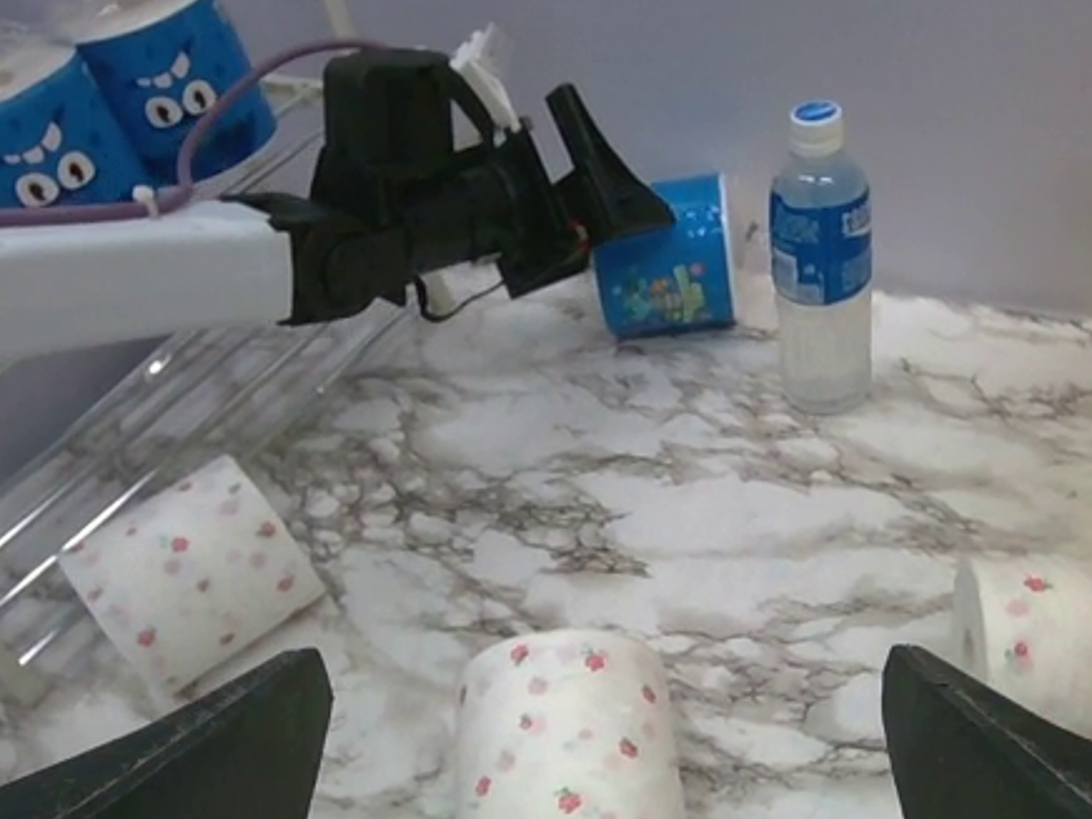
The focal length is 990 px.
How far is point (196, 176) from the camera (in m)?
0.654
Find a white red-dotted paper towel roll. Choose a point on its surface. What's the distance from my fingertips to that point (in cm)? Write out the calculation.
Where the fingertips would meet: pixel (597, 674), depth ≈ 14.9 cm
White red-dotted paper towel roll: pixel (572, 812), depth ≈ 41.5 cm
Forward = object depth − fingertip depth = 41.5 − 14.9 = 26.6 cm
Right of the fingertips ≈ -2.2 cm
Down from the fingertips ≈ 9.4 cm
Straight-line distance = √(forward² + right² + down²) = √(26.6² + (-2.2)² + 9.4²) = 28.3 cm
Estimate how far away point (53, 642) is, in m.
0.671
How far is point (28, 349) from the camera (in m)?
0.432
